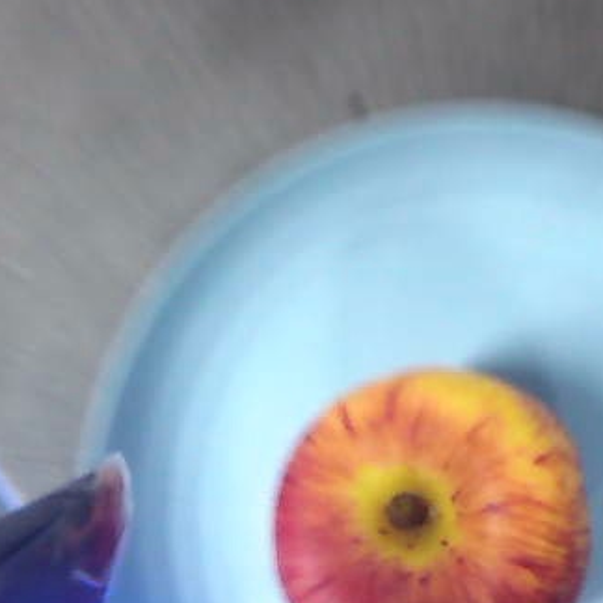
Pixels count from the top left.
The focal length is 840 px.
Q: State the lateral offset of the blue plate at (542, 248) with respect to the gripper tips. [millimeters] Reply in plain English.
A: Close to 33 mm to the right.
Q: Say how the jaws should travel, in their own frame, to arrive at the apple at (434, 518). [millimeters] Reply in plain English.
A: 3 mm to the right, 22 mm down and 23 mm forward, gripper frame.
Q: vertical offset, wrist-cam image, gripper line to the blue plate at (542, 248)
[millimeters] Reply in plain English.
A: Move 10 mm up.
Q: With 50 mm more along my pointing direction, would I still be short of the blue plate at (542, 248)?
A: yes
